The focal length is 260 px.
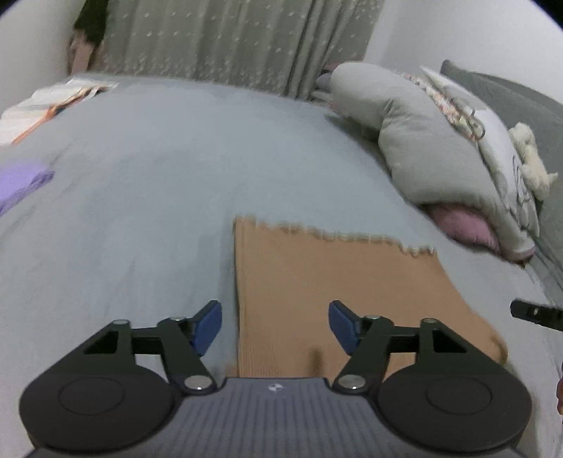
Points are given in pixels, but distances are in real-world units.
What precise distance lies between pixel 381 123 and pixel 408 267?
1.824 ft

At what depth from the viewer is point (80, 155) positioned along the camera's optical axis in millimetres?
395

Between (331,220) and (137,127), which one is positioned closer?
(331,220)

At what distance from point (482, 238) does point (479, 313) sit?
245mm

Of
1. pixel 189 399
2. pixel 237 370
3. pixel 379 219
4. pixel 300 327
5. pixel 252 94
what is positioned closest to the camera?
pixel 189 399

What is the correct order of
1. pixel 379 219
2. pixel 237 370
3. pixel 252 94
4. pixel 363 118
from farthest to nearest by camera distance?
pixel 252 94 → pixel 363 118 → pixel 379 219 → pixel 237 370

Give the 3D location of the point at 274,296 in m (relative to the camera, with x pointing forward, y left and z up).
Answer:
(0.263, 0.000, -0.054)

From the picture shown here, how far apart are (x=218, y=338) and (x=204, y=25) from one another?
2289 mm

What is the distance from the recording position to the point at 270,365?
0.21 meters

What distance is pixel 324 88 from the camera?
1.91 meters

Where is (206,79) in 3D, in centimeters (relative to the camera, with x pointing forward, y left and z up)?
(183.0, 57.0, 136.3)

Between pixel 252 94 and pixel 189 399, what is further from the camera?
pixel 252 94

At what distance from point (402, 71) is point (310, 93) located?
884mm

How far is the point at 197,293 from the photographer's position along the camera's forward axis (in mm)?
261

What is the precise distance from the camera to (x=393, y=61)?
5.902ft

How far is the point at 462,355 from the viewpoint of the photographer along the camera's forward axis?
0.197 ft

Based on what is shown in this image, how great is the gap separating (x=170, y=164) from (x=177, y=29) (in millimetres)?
1991

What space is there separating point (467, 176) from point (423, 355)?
2.022ft

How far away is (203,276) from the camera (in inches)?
10.99

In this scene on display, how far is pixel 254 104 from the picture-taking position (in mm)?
926

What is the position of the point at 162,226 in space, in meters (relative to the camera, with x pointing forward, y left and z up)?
(0.317, 0.145, 0.021)

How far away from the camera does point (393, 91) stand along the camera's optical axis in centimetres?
64.3

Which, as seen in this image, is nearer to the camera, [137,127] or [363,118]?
[137,127]
